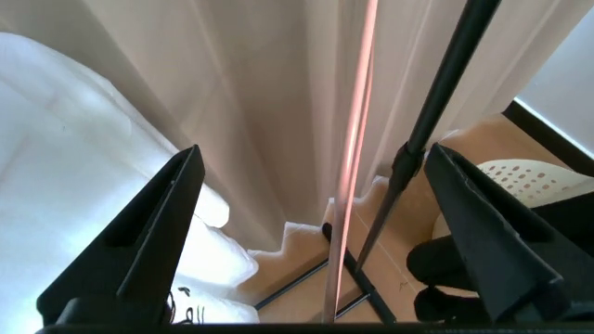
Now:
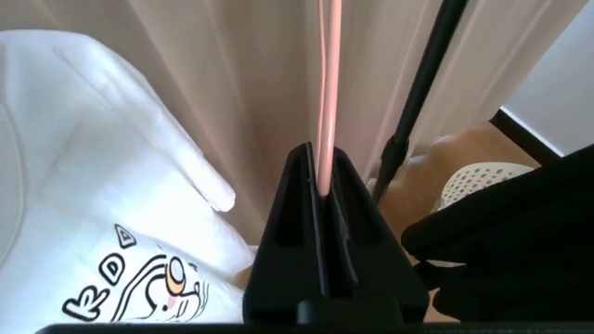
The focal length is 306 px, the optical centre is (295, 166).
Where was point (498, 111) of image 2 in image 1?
[512, 103]
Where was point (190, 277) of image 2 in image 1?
[182, 304]
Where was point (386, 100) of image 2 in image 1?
[394, 96]
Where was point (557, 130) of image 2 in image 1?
[578, 121]
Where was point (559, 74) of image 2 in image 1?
[580, 61]
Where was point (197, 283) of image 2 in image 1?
[190, 309]
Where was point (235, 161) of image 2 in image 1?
[230, 169]
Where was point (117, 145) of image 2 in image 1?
[76, 167]
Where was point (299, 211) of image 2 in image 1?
on the gripper
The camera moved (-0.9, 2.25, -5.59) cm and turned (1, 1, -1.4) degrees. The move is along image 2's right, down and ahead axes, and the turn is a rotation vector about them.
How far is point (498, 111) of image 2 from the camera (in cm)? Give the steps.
In image 1: (512, 103)
Lens distortion: small
Without the rotation = (512, 103) rotated by (-1, -1, 1.4) degrees = (505, 114)
Shift in x = 505 - 498 = 7 px, too small to triangulate
Depth by eye ≈ 137.4 cm
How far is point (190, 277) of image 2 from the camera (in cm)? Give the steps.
In image 1: (182, 304)
Lens distortion: small
Without the rotation = (182, 304) rotated by (-1, -1, 1.4) degrees = (171, 309)
Shift in y = 309 - 277 = 32 px
Pixels from centre = 309 - 166 = 143 px
Depth = (focal length * move down - pixels from centre * move ahead) / shift = (306 * 2.25 - 143 * (-5.59)) / 32 = (688.5 - (-799.37)) / 32 = 1487.87 / 32 = 46.5 cm
